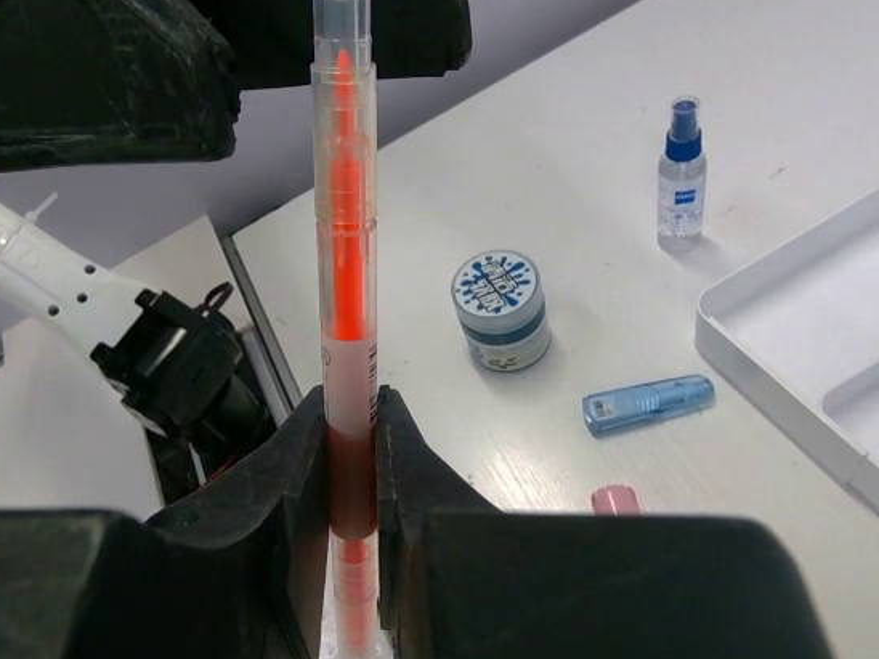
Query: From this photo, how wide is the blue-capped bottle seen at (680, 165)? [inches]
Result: ~1.2 inches
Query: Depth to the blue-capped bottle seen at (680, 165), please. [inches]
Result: ~17.0 inches
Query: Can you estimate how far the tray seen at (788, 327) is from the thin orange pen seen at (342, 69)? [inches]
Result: ~17.5 inches
